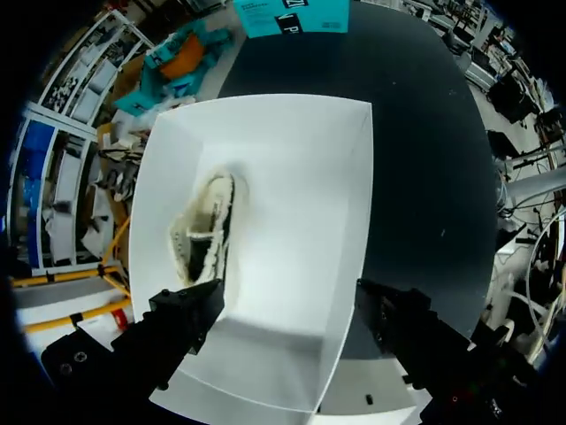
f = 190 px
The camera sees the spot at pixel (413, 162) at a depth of 27 cm.
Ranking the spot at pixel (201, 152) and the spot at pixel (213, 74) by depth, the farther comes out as the spot at pixel (213, 74).
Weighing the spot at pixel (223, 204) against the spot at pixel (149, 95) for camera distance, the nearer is the spot at pixel (223, 204).
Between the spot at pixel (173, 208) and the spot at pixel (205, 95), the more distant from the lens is the spot at pixel (205, 95).
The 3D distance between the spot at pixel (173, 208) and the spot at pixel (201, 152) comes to 13 cm.
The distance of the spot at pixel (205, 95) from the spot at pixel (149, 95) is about 51 cm.
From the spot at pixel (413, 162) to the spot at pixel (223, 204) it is 33 cm.
